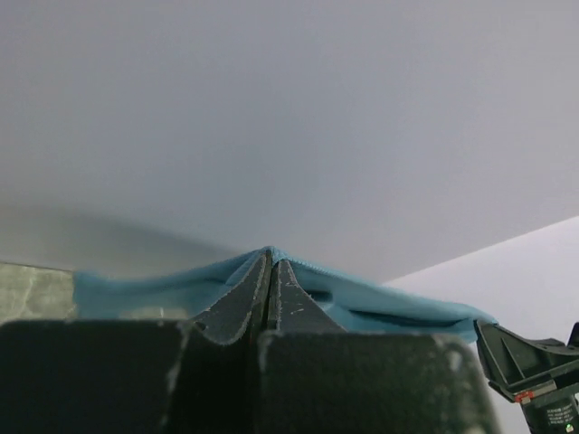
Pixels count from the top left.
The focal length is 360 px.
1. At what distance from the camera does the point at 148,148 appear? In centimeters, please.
About 32.3 centimeters
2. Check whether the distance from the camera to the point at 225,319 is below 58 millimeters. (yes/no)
No
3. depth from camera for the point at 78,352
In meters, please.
About 0.032 meters
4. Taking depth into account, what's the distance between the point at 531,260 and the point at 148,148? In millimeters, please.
About 830 millimeters
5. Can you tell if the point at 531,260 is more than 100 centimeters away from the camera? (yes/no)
No
